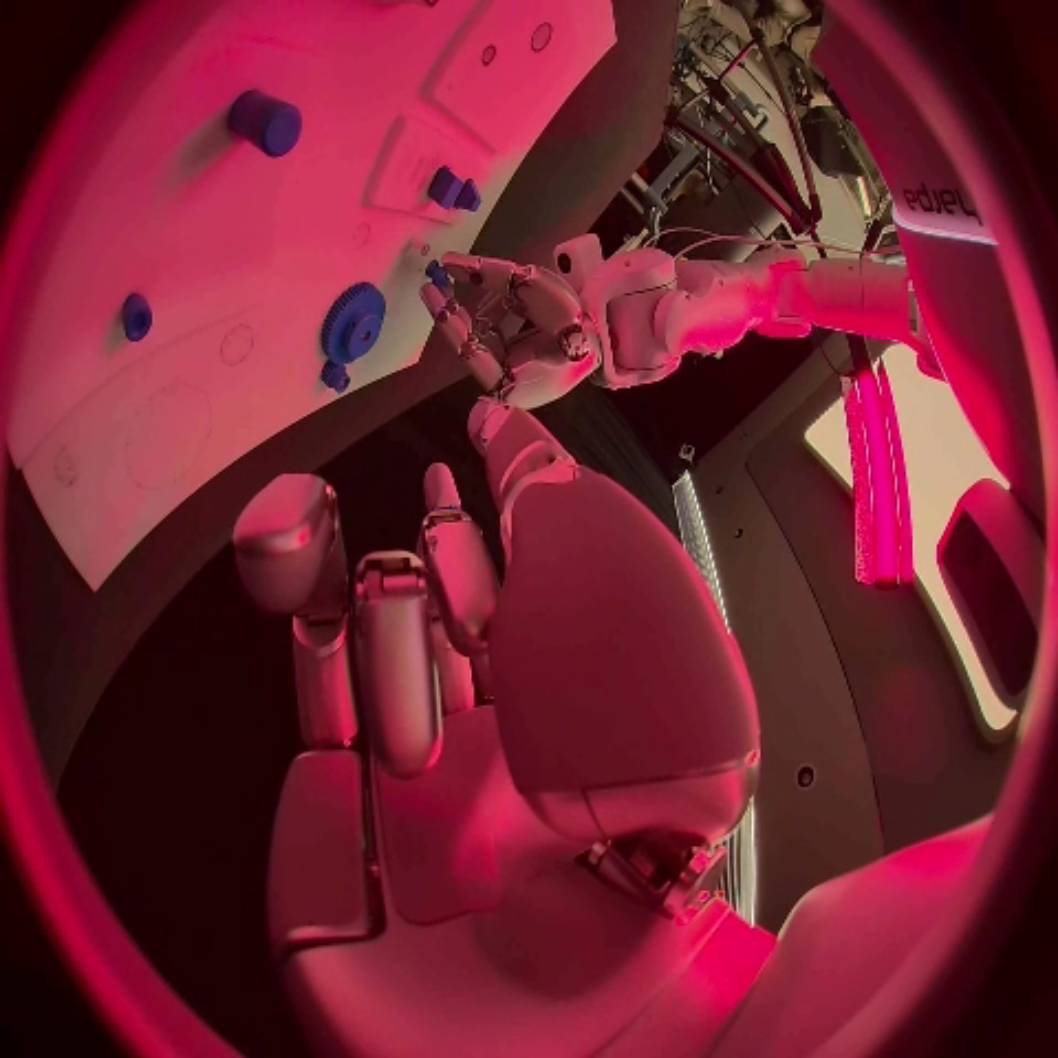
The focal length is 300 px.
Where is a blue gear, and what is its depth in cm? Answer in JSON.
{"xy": [353, 320], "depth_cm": 18.9}
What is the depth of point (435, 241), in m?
0.22
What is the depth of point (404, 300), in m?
0.25
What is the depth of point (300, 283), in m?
0.14
